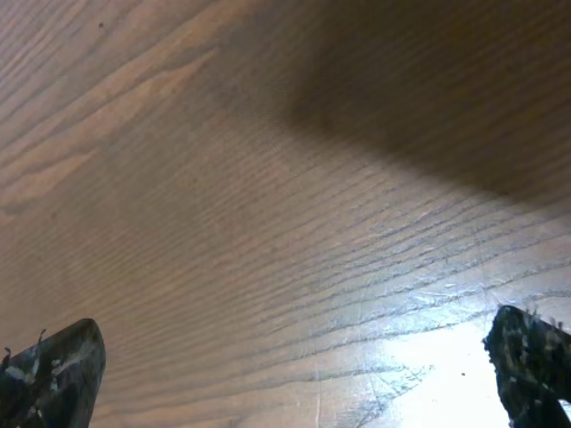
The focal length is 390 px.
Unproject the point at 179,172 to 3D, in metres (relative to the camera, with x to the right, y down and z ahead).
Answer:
(-0.058, -0.022, 0.212)

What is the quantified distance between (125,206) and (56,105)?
8.2cm

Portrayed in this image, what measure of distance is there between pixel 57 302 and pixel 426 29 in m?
0.28

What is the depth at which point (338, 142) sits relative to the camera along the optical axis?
0.17 m

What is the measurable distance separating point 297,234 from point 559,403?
4.98 inches

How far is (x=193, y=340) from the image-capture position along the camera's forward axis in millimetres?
223

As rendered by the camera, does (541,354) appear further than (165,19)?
No

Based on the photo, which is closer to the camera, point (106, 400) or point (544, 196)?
point (544, 196)

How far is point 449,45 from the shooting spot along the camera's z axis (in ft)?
0.50

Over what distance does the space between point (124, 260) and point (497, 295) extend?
202mm

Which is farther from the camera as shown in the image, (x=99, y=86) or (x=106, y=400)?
(x=106, y=400)

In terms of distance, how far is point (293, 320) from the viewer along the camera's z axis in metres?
0.20

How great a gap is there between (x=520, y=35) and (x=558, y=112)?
1.26 inches

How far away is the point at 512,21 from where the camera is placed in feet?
0.47

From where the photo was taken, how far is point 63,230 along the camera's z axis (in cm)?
25.4

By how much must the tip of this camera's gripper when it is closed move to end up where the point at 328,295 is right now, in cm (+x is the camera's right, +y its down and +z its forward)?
(2.1, 0.5, 9.1)

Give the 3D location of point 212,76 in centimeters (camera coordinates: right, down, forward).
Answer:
(-3.7, -7.0, 19.6)

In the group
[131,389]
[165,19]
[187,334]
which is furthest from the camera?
[131,389]

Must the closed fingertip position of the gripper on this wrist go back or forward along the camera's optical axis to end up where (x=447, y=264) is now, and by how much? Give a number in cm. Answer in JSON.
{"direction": "forward", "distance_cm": 6.8}

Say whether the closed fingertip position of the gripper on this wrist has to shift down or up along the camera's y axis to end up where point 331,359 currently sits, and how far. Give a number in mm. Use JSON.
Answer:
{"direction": "down", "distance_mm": 37}

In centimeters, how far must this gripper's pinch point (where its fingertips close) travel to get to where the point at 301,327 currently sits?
10.1

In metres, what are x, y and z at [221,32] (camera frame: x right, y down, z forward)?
(-0.032, -0.090, 0.190)

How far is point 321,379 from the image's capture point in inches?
7.58

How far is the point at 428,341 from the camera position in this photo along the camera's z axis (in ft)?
0.56

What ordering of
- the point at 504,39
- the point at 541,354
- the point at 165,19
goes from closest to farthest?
the point at 541,354 → the point at 504,39 → the point at 165,19

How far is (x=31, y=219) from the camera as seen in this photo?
0.27 metres

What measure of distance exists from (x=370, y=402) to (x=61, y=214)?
22.0cm
